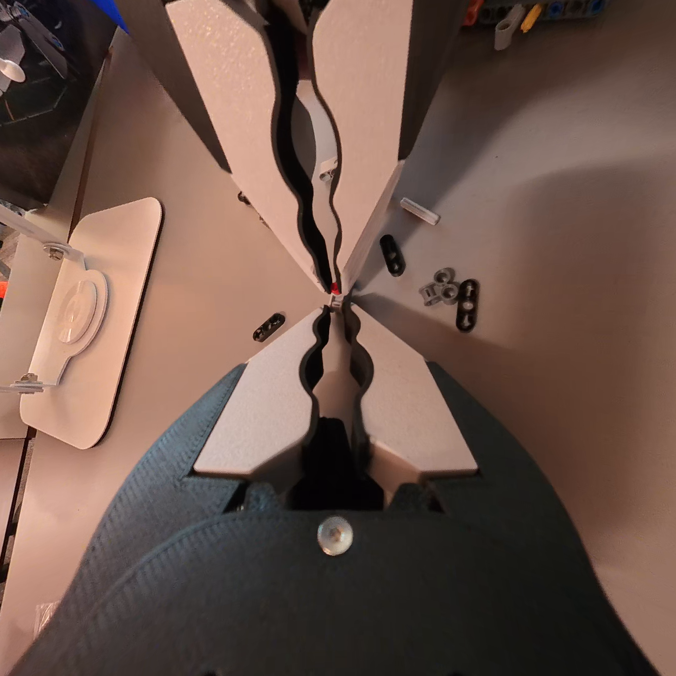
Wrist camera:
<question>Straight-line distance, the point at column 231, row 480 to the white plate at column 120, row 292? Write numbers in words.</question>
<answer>twenty-seven centimetres</answer>
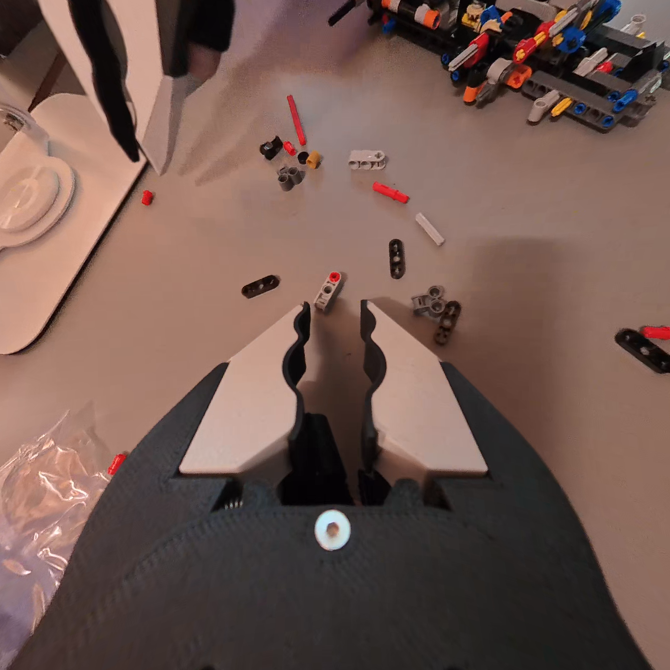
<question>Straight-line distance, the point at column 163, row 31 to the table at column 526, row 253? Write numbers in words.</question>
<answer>twenty centimetres</answer>
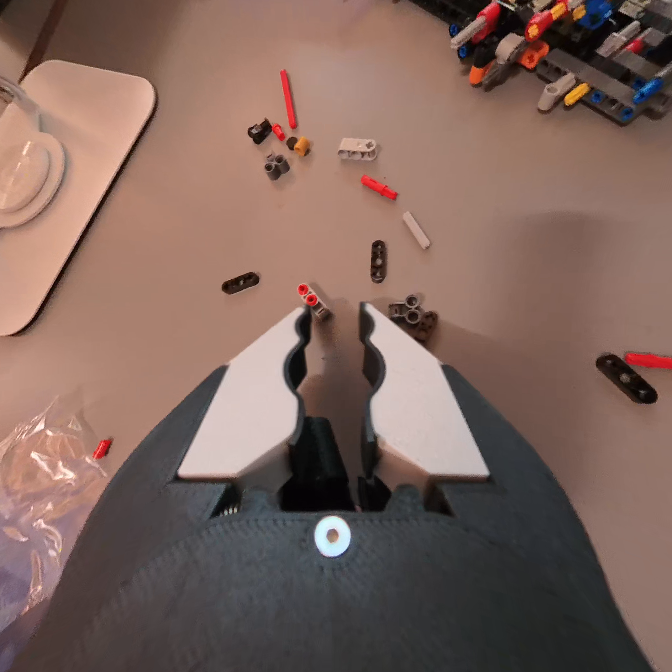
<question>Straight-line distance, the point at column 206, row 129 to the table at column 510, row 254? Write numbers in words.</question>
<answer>twenty-two centimetres</answer>
